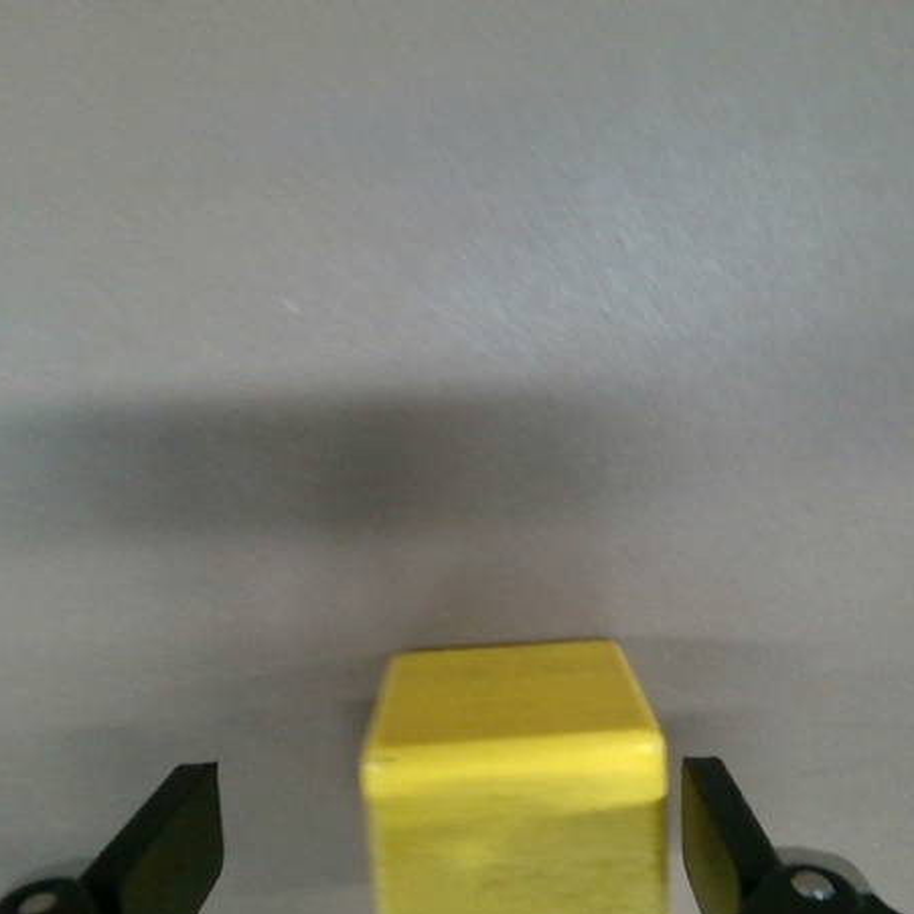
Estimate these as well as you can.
Does the yellow block sit on the left-hand side of the gripper in this picture?
A. Yes
B. No

B.

Relative to the claw's center line in the wrist camera, how far up or down is the yellow block?
A. down by 2 cm
B. up by 2 cm

B.

What's the camera depth reading for the yellow block?
A. 26 cm
B. 13 cm

B.

